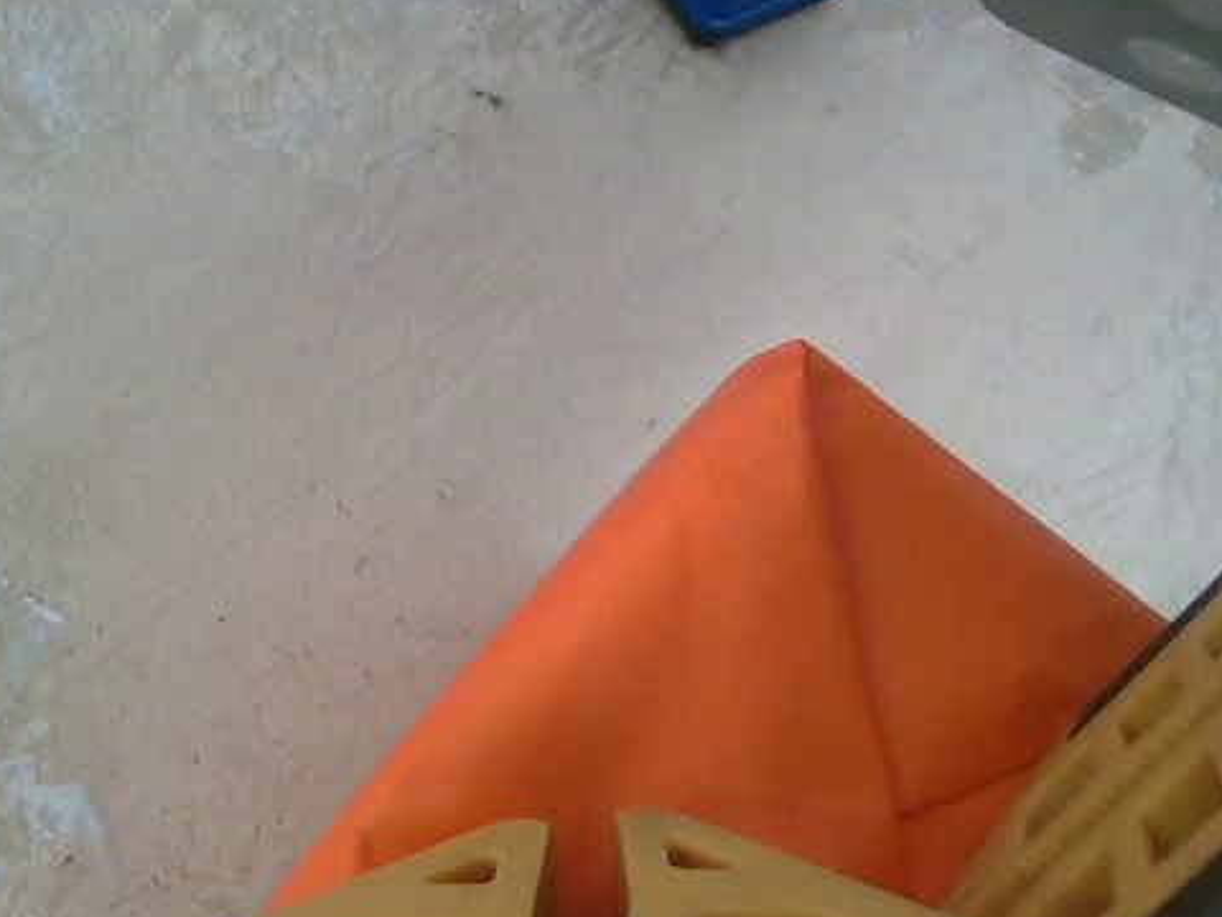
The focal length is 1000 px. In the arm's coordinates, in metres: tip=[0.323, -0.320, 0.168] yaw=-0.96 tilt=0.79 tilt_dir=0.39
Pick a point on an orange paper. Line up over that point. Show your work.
Orange paper: pixel (813, 640)
Spot straight below the gripper: (576, 854)
Offset right in the image ≈ 0.024 m
Offset up in the image ≈ 0.021 m
Image right, in the arm's axes = (cos(yaw), sin(yaw)) = (cos(-0.96), sin(-0.96)) = (0.574, -0.819)
Image up, in the arm's axes = (-sin(yaw), cos(yaw)) = (0.819, 0.574)
Move = offset right * image right + offset up * image up = 0.024 * (0.574, -0.819) + 0.021 * (0.819, 0.574) = (0.031, -0.008) m
New position = tip + move = (0.323, -0.320) + (0.031, -0.008) = (0.354, -0.328) m
Length of the move = sqrt(0.031^2 + (-0.008)^2) = 0.032 m
Lined up to begin with (within 0.02 m)? 0.032 >= 0.02, so no
